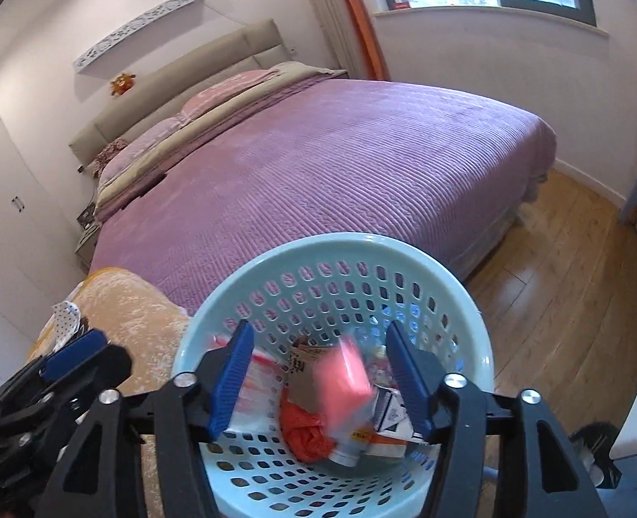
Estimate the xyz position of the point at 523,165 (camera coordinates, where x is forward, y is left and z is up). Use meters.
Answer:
(0.620, -0.610, 0.280)

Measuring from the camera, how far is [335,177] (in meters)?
0.65

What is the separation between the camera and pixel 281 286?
289 millimetres

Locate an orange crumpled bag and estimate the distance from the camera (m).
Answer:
(305, 430), 0.290 m

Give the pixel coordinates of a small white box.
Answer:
(394, 417)

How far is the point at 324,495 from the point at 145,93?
227.4 cm

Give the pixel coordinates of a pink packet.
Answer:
(345, 377)

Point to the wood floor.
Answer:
(559, 283)

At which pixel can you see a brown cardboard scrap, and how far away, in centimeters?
[305, 359], 30.2 centimeters

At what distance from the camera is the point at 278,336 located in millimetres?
319

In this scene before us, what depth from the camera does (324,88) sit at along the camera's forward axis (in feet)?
4.36

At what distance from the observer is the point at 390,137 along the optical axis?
70.6cm

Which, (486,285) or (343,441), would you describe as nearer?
(343,441)

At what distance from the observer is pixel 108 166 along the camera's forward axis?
1317 mm

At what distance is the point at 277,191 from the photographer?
68.9cm

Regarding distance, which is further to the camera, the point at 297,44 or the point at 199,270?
the point at 297,44

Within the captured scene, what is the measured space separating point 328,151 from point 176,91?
5.309ft

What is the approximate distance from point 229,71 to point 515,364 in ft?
7.82

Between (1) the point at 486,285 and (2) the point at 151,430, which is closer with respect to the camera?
(2) the point at 151,430

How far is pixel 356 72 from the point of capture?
1897 mm

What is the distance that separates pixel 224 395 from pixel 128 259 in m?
0.94

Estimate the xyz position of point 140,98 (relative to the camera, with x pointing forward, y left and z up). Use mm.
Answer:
(1432, 1297, 1161)
